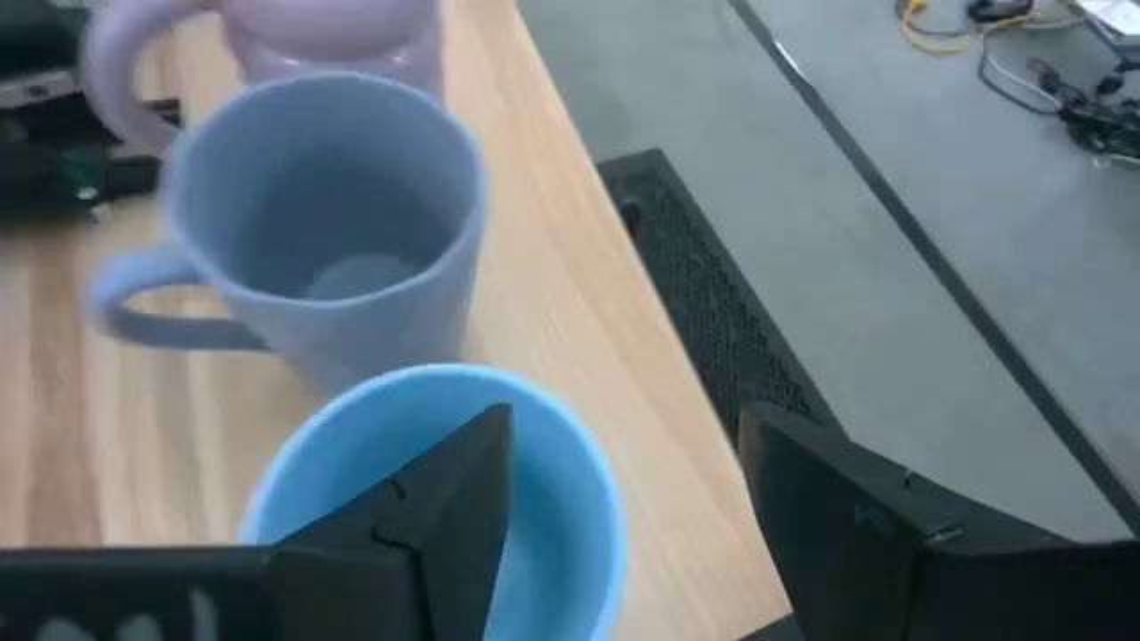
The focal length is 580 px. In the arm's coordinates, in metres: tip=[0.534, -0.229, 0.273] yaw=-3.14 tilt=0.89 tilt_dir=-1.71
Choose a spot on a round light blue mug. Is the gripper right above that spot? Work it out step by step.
Round light blue mug: at (556, 442)
Spot straight below the gripper: (585, 477)
Gap right in the picture ≈ -0.007 m
Gap up in the picture ≈ 0.010 m
Picture right, in the arm's axes = (cos(yaw), sin(yaw)) = (cos(-3.14), sin(-3.14)) = (-1.000, -0.002)
Picture up, in the arm's axes = (-sin(yaw), cos(yaw)) = (0.002, -1.000)
Move = gap right · picture right + gap up · picture up = -0.007 · (-1.000, -0.002) + 0.010 · (0.002, -1.000) = (0.007, -0.010) m
New position = tip + move = (0.534, -0.229) + (0.007, -0.010) = (0.541, -0.239) m
Distance to move = √(0.007² + (-0.010)²) = 0.012 m
Lined up (within 0.02 m)? 0.012 < 0.02, so yes
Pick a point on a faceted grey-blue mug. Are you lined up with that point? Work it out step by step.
Faceted grey-blue mug: at (323, 193)
Spot straight below the gripper: (585, 477)
Gap right in the picture ≈ -0.091 m
Gap up in the picture ≈ 0.107 m
Picture right, in the arm's axes = (cos(yaw), sin(yaw)) = (cos(-3.14), sin(-3.14)) = (-1.000, -0.002)
Picture up, in the arm's axes = (-sin(yaw), cos(yaw)) = (0.002, -1.000)
Move = gap right · picture right + gap up · picture up = -0.091 · (-1.000, -0.002) + 0.107 · (0.002, -1.000) = (0.091, -0.107) m
New position = tip + move = (0.534, -0.229) + (0.091, -0.107) = (0.625, -0.336) m
Distance to move = √(0.091² + (-0.107)²) = 0.140 m
Lined up (within 0.02 m)? 0.140 ≥ 0.02, so no
